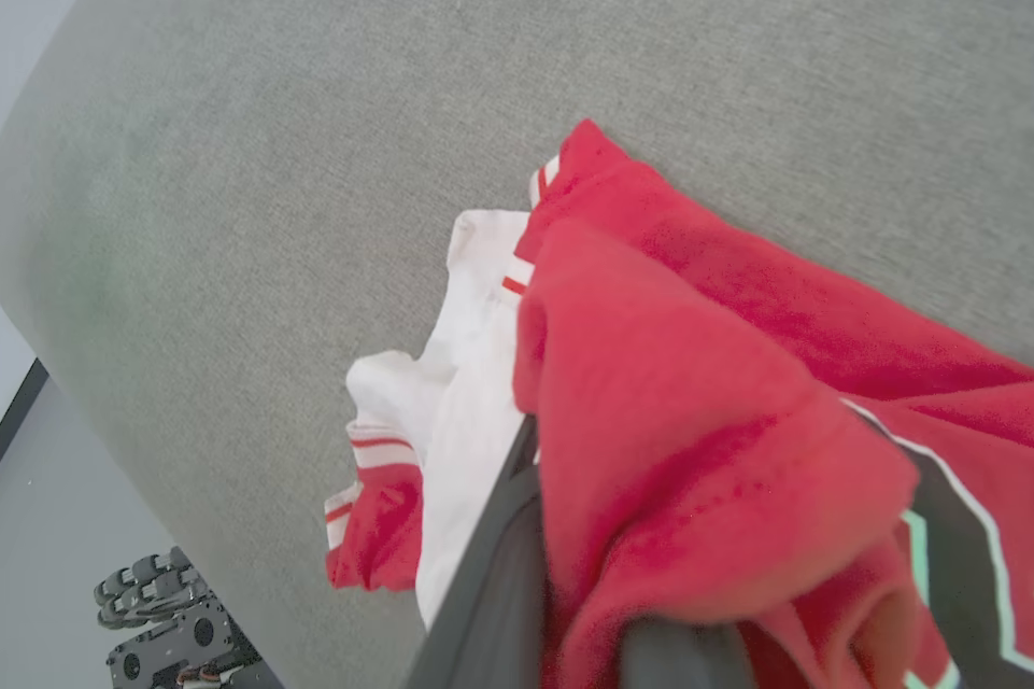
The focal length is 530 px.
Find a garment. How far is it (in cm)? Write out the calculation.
Position in the image: (410, 394)
Opposite edges: (370, 588), (488, 210)
Apparent size = √((488 - 370)² + (588 - 210)²) = 396 px
Physical size ≈ 14.1 cm
Distance from the camera = focal length × physical size / apparent size = 530 × 14.1 / 396 = 18.9 cm
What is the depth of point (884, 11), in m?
0.182
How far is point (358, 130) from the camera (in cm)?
24.4
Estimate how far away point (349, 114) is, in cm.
24.8
